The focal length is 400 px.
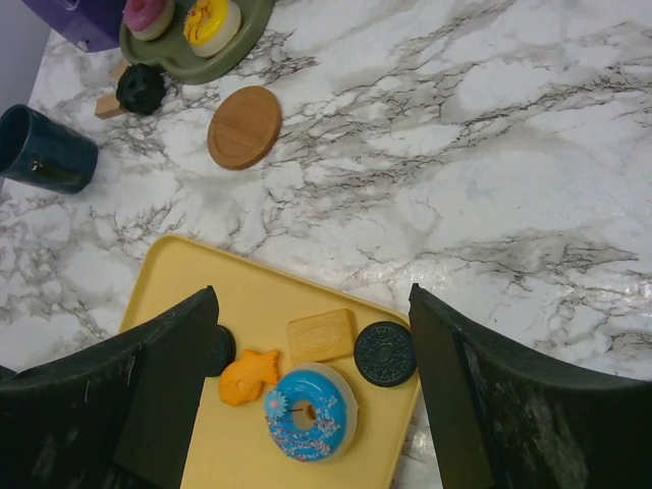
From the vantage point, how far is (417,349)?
139 mm

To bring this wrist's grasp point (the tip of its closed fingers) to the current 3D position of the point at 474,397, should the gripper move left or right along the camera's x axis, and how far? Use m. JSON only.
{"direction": "right", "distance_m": 0.037}

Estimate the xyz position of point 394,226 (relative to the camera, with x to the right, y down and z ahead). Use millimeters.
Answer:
(52, -16, 315)

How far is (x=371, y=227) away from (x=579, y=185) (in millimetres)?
148

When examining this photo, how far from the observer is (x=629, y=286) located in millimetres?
239

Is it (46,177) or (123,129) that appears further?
(123,129)

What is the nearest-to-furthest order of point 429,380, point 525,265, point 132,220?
point 429,380
point 525,265
point 132,220

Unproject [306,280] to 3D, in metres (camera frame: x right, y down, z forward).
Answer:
(-0.019, 0.028, 0.328)

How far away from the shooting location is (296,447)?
10.85 inches

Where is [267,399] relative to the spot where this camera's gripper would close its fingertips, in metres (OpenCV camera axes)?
(-0.038, 0.091, 0.139)

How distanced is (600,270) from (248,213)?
0.943 ft

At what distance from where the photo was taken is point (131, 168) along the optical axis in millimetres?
484

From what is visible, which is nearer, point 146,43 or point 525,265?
point 525,265

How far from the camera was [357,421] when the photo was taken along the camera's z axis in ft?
0.915

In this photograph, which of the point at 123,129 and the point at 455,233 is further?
the point at 123,129

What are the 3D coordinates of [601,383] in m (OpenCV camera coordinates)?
(0.043, 0.021, 0.062)

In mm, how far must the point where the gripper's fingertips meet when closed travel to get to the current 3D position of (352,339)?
162

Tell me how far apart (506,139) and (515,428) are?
26.9 cm

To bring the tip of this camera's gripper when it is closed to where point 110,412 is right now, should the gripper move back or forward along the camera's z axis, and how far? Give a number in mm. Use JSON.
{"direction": "back", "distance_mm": 72}

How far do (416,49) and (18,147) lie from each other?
49.5cm

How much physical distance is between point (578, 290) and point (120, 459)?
26.3 centimetres

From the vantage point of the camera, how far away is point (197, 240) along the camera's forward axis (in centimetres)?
39.2

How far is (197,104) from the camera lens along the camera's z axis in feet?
1.494

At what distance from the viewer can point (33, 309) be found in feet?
1.691

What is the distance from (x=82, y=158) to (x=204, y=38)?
0.734 feet

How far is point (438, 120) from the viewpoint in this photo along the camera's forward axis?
1.044 ft

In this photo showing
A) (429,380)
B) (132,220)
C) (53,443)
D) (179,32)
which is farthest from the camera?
(179,32)
